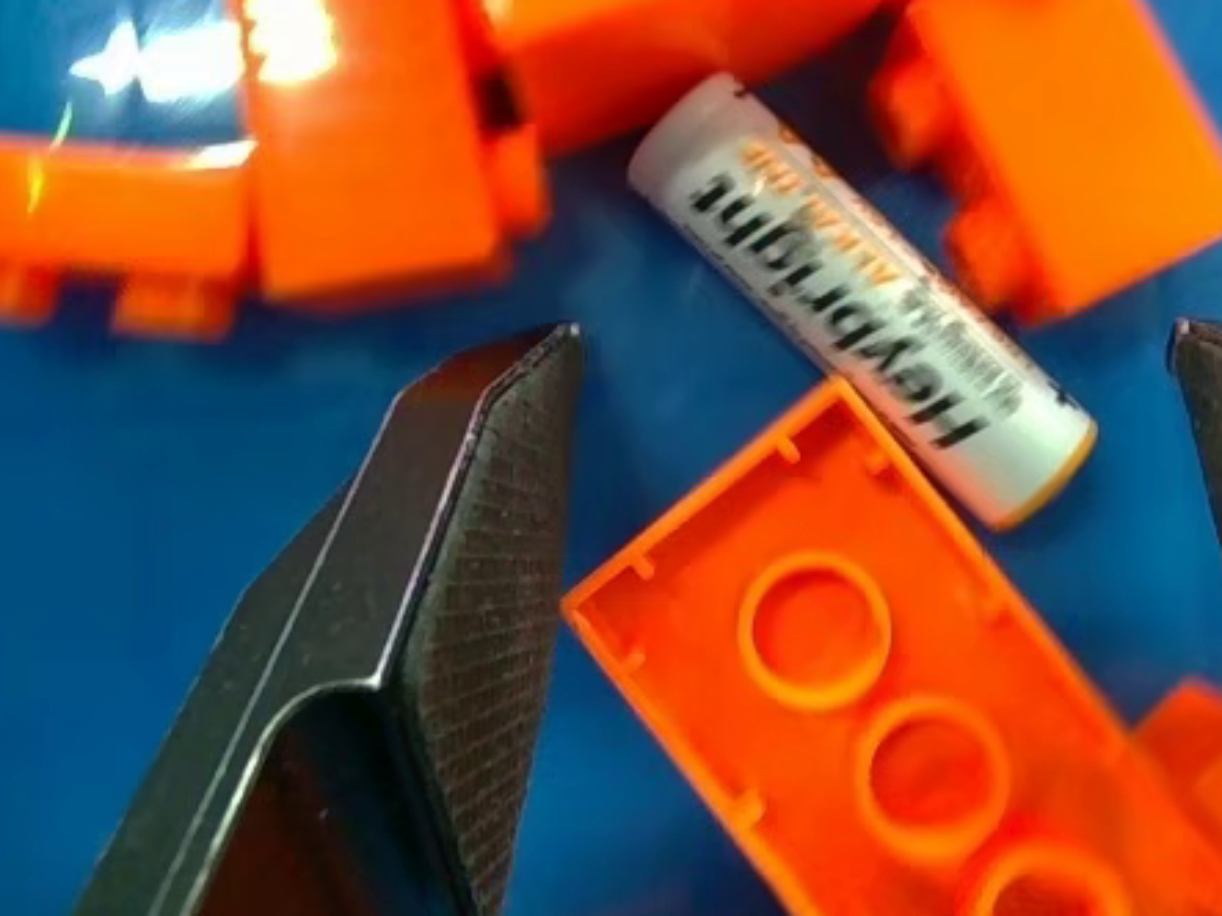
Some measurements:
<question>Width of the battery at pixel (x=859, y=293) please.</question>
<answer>Something like 1.5 centimeters.</answer>
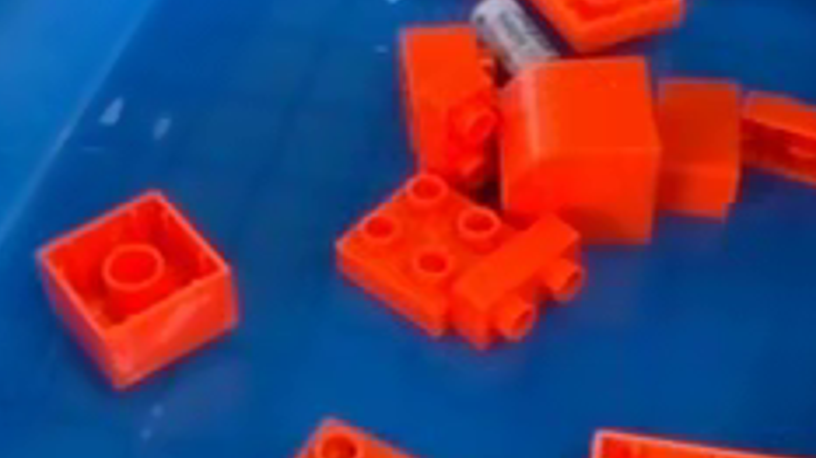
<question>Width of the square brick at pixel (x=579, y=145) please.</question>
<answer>Something like 3.3 centimeters.</answer>
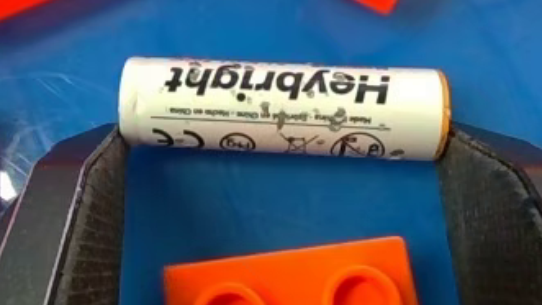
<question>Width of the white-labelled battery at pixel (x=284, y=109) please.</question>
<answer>Something like 1.4 centimeters.</answer>
